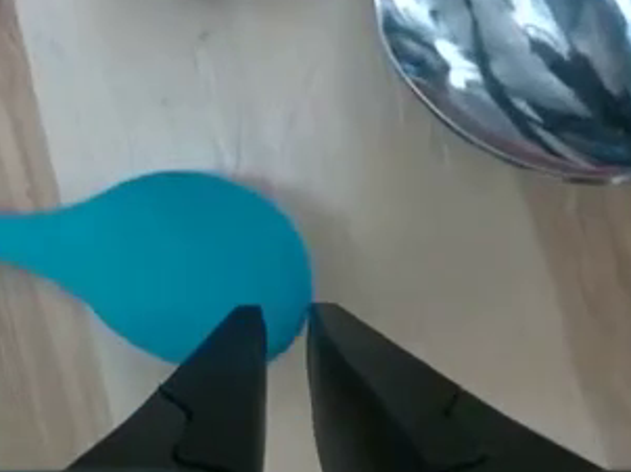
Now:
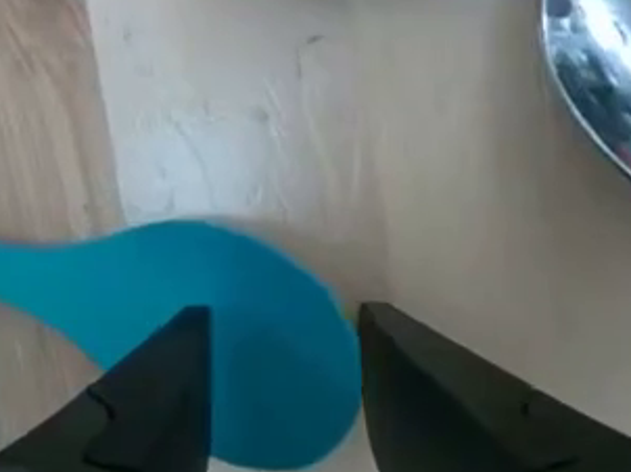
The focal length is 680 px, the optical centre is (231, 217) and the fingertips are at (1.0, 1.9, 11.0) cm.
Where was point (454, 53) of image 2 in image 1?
[315, 36]
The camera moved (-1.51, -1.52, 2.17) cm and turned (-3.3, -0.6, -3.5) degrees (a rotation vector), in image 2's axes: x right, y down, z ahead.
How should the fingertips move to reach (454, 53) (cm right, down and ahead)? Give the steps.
Same point in image 1: (315, 36)
Lens distortion: small
Corrected for the turn = (315, 36) rotated by (3.3, 0.6, 3.5) degrees = (336, -1)
Parallax in x = 336 - 454 = -118 px
Pixels from centre = 336 - 231 = 105 px
Depth = (focal length * move right - pixels from centre * move ahead) / parallax = (680 * (-1.51) - 105 * 2.17) / (-118) = (-1026.8 - 227.85) / (-118) = -1254.65 / (-118) = 10.6 cm
Right of the camera = (x - centre x) * depth / focal length = (454 - 231) * 10.6 / 680 = 3.5 cm
Down from the camera = (y - centre y) * depth / focal length = (53 - 217) * 10.6 / 680 = -2.6 cm
Offset = (right, down, depth) - fingertips = (3.5, -2.6, 10.6) - (1.0, 1.9, 11.0) = (2.5, -4.5, -0.4) cm
Between the fingers? no
